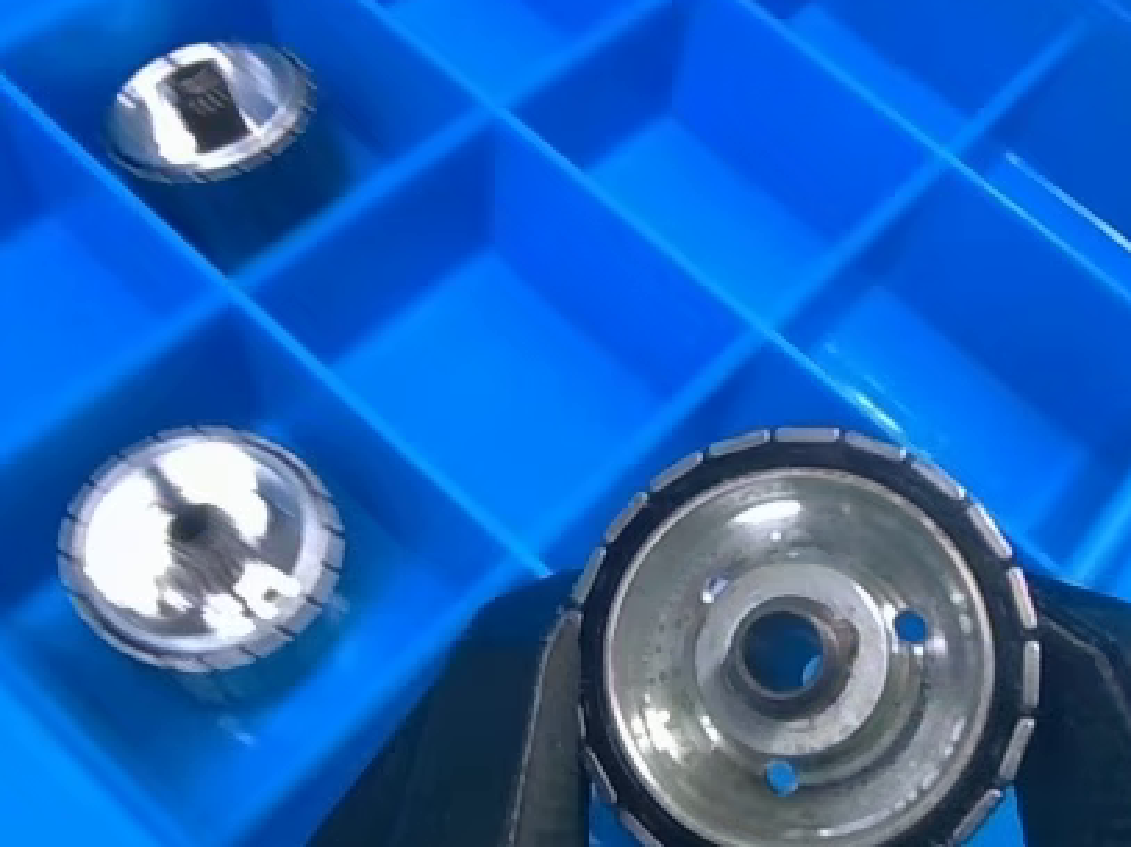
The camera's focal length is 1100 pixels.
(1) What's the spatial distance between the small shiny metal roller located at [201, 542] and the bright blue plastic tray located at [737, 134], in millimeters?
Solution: ~120 millimeters
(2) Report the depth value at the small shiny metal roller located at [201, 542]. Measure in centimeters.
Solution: Maybe 14.2 centimeters.
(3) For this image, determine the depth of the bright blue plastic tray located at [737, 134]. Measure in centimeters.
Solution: About 20.1 centimeters.
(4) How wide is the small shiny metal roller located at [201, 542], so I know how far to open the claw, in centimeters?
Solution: About 3.5 centimeters across.
